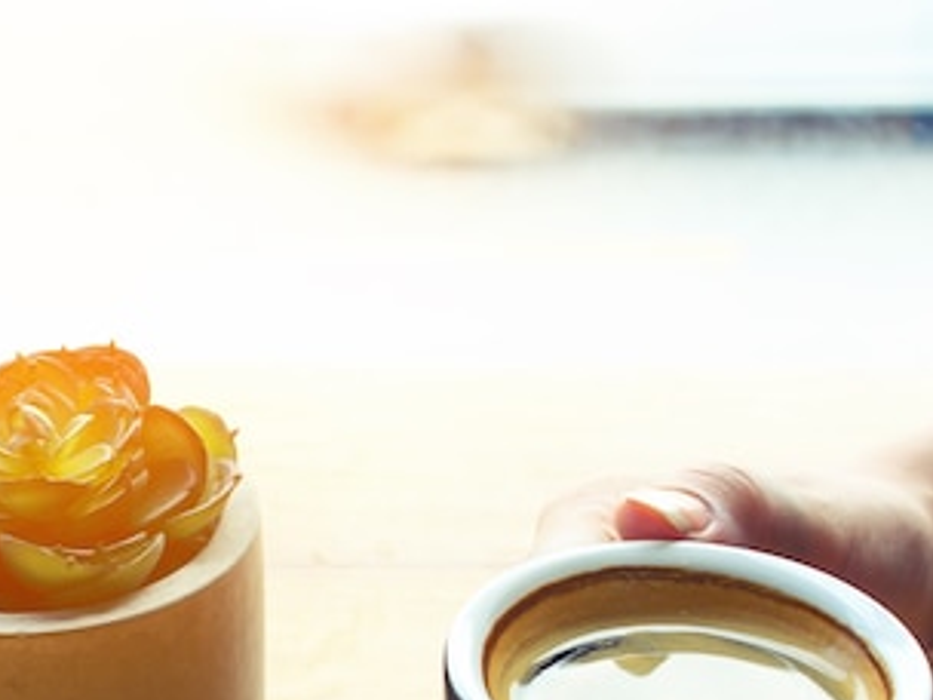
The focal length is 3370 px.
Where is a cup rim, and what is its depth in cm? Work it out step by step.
Location: (728, 566)
Edges: (446, 640), (931, 683)
Span in the image = sqrt((931 - 446)^2 + (683 - 640)^2) = 487 px
Real span ≈ 8.5 cm
Depth = focal length * real span / span in the image = 3370 * 8.5 / 487 = 58.8 cm
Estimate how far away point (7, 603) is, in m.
0.64
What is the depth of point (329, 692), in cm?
74.5
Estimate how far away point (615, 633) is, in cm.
61.0
